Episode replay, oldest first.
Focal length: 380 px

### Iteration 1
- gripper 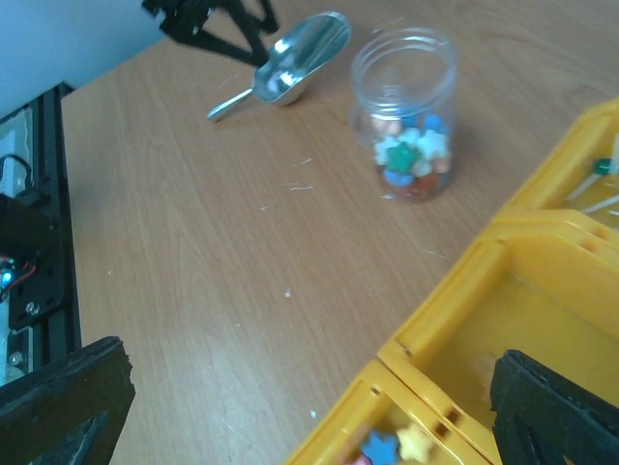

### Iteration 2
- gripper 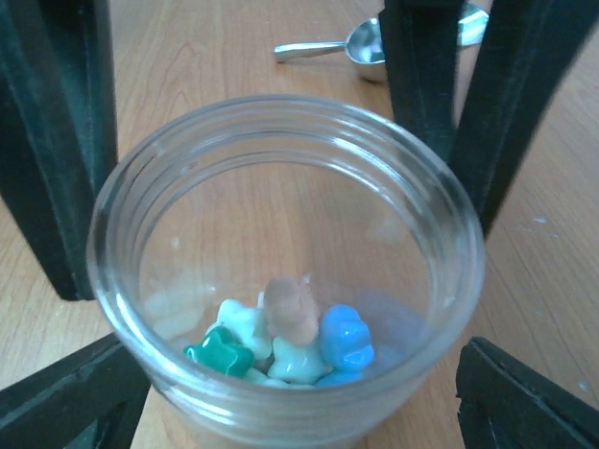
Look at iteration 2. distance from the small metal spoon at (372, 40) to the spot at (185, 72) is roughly seventeen centimetres
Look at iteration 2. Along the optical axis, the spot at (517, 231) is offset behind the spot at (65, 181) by eighteen centimetres.
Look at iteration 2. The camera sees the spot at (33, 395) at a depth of six centimetres.
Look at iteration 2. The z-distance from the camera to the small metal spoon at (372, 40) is thirty-three centimetres.
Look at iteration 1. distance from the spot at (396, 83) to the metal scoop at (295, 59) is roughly nineteen centimetres
